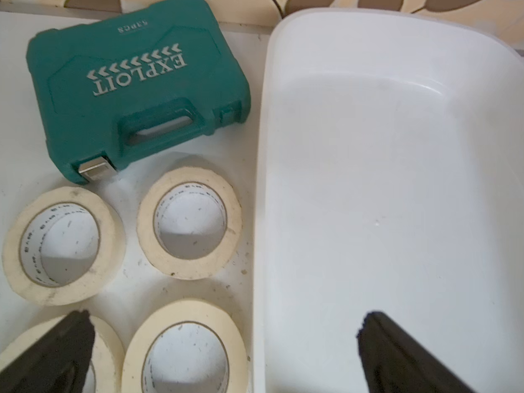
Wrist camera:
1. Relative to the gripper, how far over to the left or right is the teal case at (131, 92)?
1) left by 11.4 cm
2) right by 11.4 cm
1)
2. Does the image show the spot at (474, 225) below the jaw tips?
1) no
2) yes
1)
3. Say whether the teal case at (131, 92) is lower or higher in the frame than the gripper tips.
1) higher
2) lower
1)
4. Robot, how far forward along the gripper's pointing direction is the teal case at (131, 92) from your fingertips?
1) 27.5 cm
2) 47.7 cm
1)
